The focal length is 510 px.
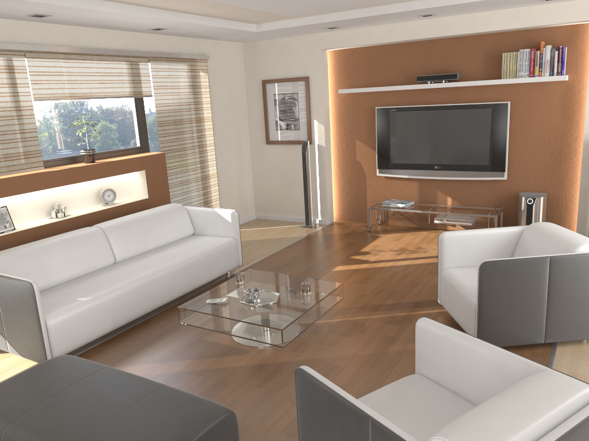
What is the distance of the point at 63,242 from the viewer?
166 inches

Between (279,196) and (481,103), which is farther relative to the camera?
(279,196)

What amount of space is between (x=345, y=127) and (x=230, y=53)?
1851mm

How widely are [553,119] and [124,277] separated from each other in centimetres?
472

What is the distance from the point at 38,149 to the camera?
4626mm

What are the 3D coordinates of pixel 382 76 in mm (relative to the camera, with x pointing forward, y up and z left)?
(6440, 1826, -1107)

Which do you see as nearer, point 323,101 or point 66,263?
point 66,263

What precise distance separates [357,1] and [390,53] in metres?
2.02

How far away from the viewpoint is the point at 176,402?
244 cm

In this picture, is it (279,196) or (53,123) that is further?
(279,196)

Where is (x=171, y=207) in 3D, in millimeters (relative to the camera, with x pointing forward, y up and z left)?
(5300, 134, 1276)

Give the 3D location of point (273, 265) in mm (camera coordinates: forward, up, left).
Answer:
(5447, -482, 224)

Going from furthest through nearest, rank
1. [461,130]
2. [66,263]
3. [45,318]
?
[461,130] > [66,263] > [45,318]

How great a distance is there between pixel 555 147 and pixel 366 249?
236 centimetres

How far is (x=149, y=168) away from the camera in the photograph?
567 centimetres

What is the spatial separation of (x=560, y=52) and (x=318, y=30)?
8.79ft

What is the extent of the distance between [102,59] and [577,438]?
16.6 ft

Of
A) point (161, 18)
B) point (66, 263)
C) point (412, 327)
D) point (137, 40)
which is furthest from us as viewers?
point (137, 40)

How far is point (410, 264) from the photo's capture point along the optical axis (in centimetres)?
524

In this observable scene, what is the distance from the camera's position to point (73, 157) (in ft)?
17.1

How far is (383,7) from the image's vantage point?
5.20 m

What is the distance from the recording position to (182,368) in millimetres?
3434

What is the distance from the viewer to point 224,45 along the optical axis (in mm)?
6767
